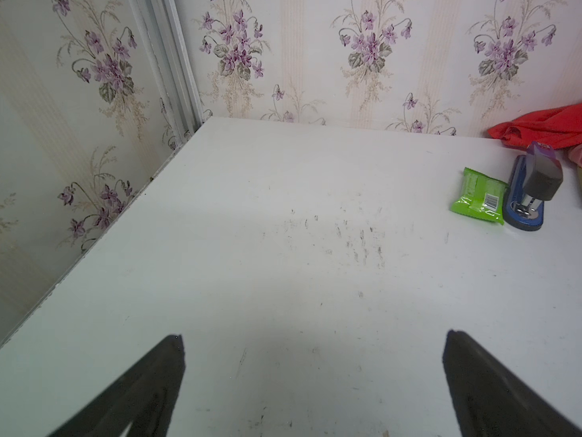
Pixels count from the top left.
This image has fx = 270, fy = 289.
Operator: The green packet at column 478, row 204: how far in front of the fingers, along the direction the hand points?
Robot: 209 mm
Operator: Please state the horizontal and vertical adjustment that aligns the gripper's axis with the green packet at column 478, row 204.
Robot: 191 mm right, 60 mm down
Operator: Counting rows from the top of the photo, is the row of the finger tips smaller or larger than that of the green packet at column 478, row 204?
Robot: larger
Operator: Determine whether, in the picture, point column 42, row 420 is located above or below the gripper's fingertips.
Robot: below
